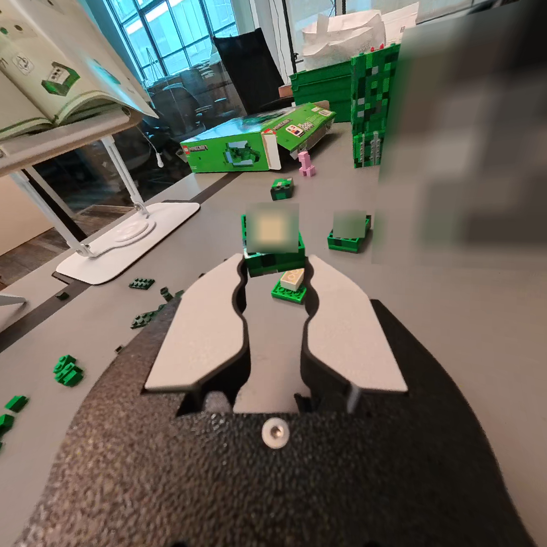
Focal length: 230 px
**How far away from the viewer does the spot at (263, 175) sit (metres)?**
About 0.48 m.

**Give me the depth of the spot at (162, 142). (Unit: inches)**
It's roughly 124 in from the lens.

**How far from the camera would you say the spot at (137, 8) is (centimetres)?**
Somewhere near 411 cm.

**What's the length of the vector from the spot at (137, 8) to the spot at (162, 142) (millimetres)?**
Around 3244 mm, point to point.

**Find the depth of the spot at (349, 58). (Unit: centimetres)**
About 54 cm.

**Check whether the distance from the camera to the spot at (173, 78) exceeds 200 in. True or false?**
false

